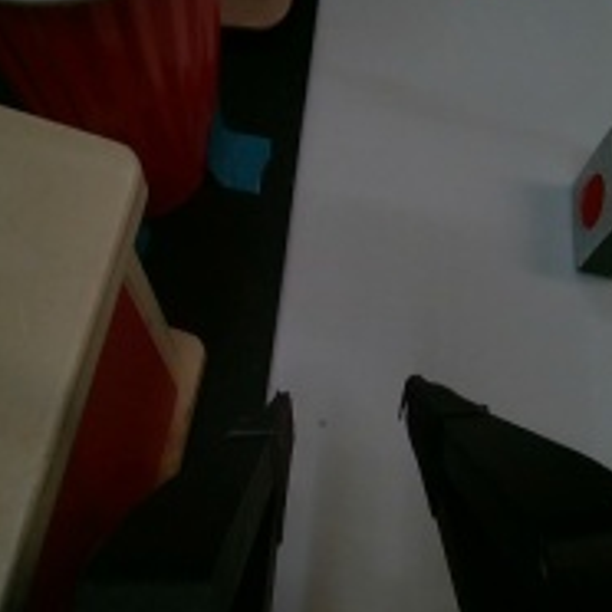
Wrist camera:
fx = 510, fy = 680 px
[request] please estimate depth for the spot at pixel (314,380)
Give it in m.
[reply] roughly 0.20 meters
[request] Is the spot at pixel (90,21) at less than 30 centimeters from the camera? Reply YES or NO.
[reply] YES
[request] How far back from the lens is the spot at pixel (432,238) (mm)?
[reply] roughly 220 millimeters
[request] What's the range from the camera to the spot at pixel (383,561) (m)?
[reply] roughly 0.18 meters
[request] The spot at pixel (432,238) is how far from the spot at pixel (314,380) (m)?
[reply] roughly 0.07 meters
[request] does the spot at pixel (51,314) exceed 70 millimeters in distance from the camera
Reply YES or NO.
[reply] YES
